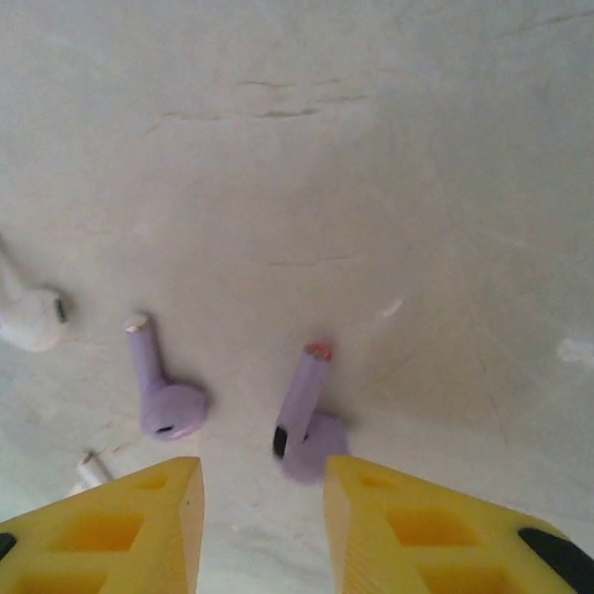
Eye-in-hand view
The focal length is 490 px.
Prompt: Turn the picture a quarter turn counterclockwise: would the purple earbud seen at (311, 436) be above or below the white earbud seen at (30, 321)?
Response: above

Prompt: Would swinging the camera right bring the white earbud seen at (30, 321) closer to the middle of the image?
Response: no

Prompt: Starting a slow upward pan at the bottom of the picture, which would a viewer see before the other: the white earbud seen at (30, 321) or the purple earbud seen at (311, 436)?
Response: the purple earbud

